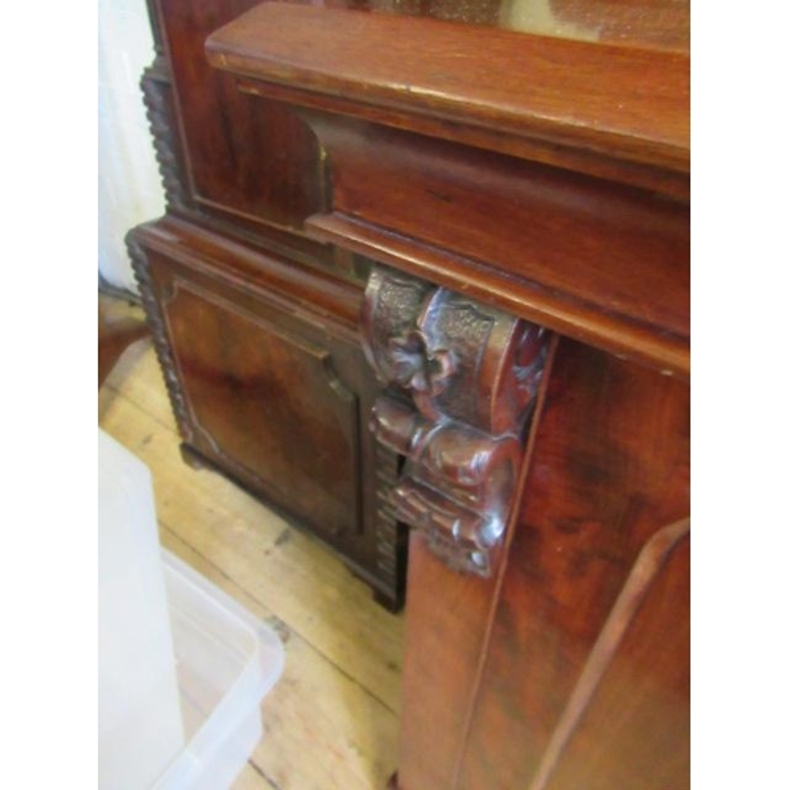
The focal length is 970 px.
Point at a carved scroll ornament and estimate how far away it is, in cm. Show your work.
Location: (452, 410)
Opposite edges: (427, 283), (477, 574)
Apparent size = √((477 − 427)² + (574 − 283)²) = 295 px
Real size ≈ 18.0 cm
Depth = focal length × real size ÷ apparent size = 970 × 18.0 ÷ 295 = 59.2 cm
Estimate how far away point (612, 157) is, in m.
0.475
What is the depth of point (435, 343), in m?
0.573
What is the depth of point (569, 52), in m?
0.498
